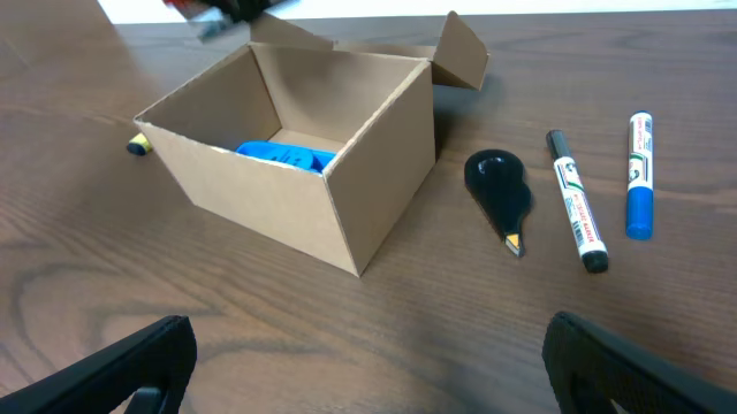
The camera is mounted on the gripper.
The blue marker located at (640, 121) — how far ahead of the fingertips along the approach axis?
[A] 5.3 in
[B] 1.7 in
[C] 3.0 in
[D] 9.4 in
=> [D]
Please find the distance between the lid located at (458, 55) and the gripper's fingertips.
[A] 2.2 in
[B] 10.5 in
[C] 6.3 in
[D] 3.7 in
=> [B]
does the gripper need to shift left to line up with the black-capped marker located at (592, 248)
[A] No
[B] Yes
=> [A]
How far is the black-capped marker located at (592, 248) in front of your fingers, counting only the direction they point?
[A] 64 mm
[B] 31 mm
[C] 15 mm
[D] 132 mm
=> [D]
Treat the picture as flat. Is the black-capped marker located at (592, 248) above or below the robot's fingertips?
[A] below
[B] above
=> [B]
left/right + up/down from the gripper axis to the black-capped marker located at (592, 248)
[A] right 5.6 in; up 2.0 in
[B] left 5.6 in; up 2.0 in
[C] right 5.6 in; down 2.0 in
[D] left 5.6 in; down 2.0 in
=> [C]
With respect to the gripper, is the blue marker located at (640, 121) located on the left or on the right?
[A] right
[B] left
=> [A]
